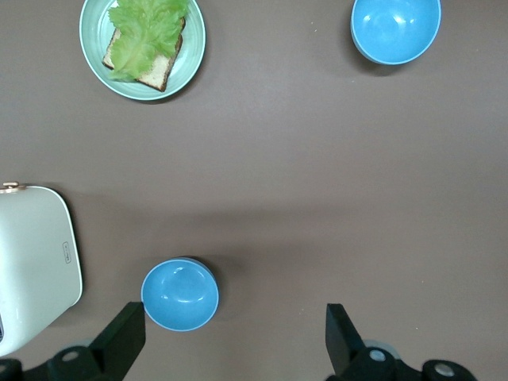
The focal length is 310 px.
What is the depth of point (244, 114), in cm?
53.4
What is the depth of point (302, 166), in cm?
55.1
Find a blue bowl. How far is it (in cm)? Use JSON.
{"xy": [180, 294], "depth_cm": 58.7}
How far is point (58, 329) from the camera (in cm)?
60.9
